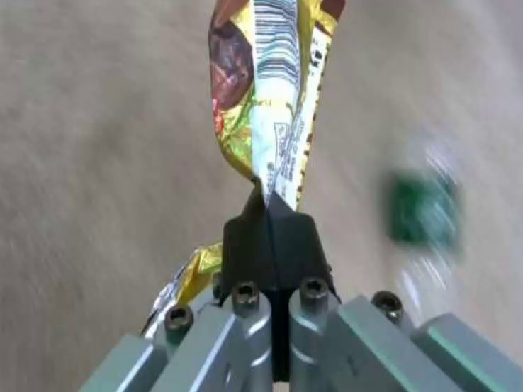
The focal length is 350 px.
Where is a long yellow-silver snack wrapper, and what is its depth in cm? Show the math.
Position in the image: (279, 6)
Edge pixels: (209, 47), (322, 72)
Size in pixels = √((322 − 209)² + (72 − 47)²) = 116 px
Physical size ≈ 5.4 cm
Depth = focal length × physical size / size in pixels = 350 × 5.4 / 116 = 16.3 cm
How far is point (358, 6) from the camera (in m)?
0.416
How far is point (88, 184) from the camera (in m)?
0.236
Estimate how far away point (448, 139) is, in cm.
48.7
